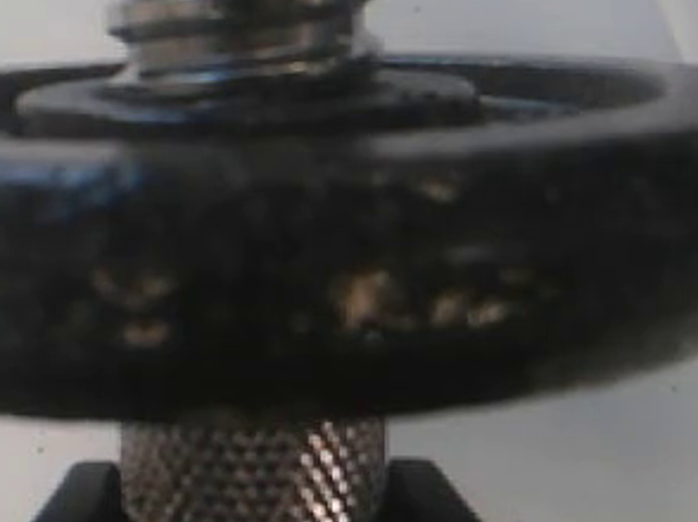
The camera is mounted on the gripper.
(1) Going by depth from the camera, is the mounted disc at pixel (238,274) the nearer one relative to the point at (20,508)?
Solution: Yes
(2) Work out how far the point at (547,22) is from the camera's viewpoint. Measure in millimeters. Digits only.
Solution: 191
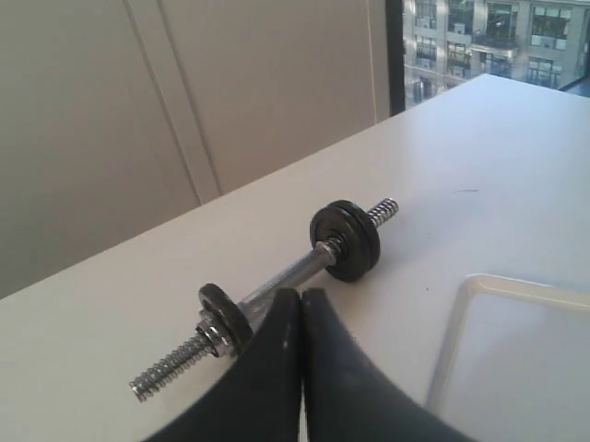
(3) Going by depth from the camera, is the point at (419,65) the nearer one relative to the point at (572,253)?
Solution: No
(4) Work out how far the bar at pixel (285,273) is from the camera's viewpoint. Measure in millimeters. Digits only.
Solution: 483
